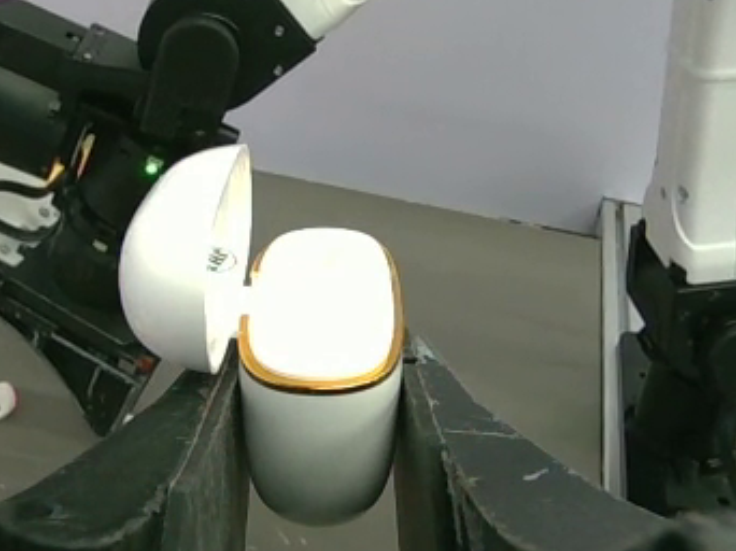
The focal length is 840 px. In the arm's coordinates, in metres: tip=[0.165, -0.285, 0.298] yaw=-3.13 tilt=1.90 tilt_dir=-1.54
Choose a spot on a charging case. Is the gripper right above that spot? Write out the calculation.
Charging case: pixel (313, 313)
Spot straight below the gripper: (321, 352)
Gap right in the picture ≈ -0.002 m
Gap up in the picture ≈ -0.023 m (measured in the arm's xy plane; from this camera angle, the point appears above the landing spot)
Picture right, in the arm's axes = (cos(yaw), sin(yaw)) = (cos(-3.13), sin(-3.13)) = (-1.000, -0.012)
Picture up, in the arm's axes = (-sin(yaw), cos(yaw)) = (0.012, -1.000)
Move = gap right × picture right + gap up × picture up = -0.002 × (-1.000, -0.012) + (-0.023) × (0.012, -1.000) = (0.002, 0.023) m
Goal = tip + move = (0.165, -0.285) + (0.002, 0.023) = (0.167, -0.262) m
Distance to move = √(0.002² + 0.023²) = 0.023 m
Lined up (within 0.02 m)? 0.023 ≥ 0.02, so no
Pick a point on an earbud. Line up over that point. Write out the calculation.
Earbud: pixel (1, 394)
Spot straight below the gripper: (321, 352)
Gap right in the picture ≈ -0.187 m
Gap up in the picture ≈ 0.271 m (measured in the arm's xy plane; from this camera angle, the point appears below the landing spot)
Picture right, in the arm's axes = (cos(yaw), sin(yaw)) = (cos(-3.13), sin(-3.13)) = (-1.000, -0.012)
Picture up, in the arm's axes = (-sin(yaw), cos(yaw)) = (0.012, -1.000)
Move = gap right × picture right + gap up × picture up = -0.187 × (-1.000, -0.012) + 0.271 × (0.012, -1.000) = (0.190, -0.269) m
Goal = tip + move = (0.165, -0.285) + (0.190, -0.269) = (0.355, -0.554) m
Distance to move = √(0.190² + (-0.269)²) = 0.329 m
Lined up before the move (within 0.02 m)? 0.329 ≥ 0.02, so no
